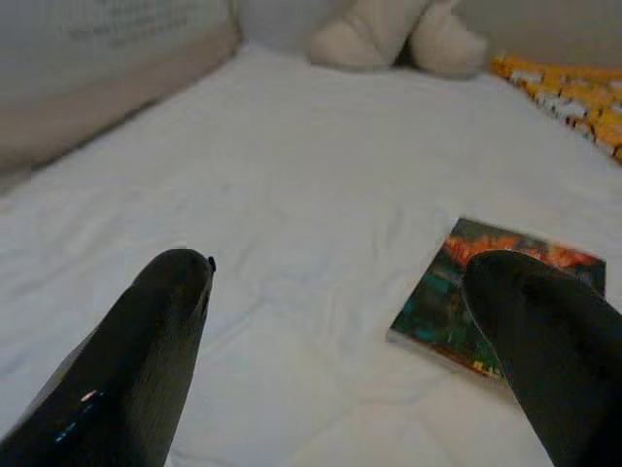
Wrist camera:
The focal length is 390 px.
how much behind the spot at column 385, row 354 is the spot at column 510, row 102
Measure in cm.
About 58.0 cm.
how much behind the spot at column 62, row 36 is the spot at column 540, row 103
Measure in cm.
About 35.8 cm.
For this image, is the camera closer to the spot at column 252, row 84 or not, when compared with the spot at column 33, row 209?
no
Estimate depth: the spot at column 103, row 196. Measure in cm.
Somewhere near 43.4 cm.
Find the distance between the spot at column 510, row 102 and the spot at column 385, row 354. Measure in cm.
Around 79.3 cm.
